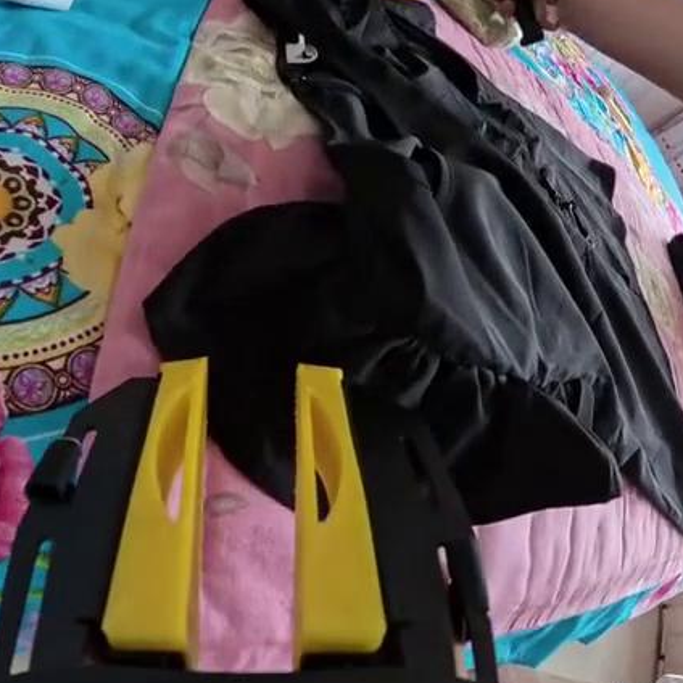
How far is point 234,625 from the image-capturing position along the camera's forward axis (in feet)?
0.460

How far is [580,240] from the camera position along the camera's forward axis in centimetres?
39.7

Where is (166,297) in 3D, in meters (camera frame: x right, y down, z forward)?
(-0.062, -0.016, 0.154)

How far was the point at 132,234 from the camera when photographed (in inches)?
6.30

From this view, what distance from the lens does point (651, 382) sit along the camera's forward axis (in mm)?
412

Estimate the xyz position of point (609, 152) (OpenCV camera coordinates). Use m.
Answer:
(0.572, -0.388, 0.828)

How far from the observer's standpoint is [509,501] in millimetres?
195

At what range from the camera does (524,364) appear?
214 millimetres

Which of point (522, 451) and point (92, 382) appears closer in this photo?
point (92, 382)

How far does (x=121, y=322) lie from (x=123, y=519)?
9.4 centimetres

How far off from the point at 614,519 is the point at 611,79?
6.500 ft

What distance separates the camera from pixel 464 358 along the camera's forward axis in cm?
18.2

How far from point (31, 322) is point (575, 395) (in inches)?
12.09

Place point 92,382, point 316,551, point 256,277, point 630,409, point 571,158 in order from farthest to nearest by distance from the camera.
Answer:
point 571,158 → point 630,409 → point 256,277 → point 92,382 → point 316,551

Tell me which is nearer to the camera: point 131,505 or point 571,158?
point 131,505

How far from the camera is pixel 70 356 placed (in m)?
0.136

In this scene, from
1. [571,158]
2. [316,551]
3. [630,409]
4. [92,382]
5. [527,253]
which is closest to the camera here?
[316,551]

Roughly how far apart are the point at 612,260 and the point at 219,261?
1.765 feet

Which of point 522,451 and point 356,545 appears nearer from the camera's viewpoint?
point 356,545

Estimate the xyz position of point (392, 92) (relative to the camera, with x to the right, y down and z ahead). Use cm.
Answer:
(3.9, -16.4, 27.8)

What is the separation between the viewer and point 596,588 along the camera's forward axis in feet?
0.982

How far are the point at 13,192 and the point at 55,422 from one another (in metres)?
0.097

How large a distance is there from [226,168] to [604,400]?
29.6 cm
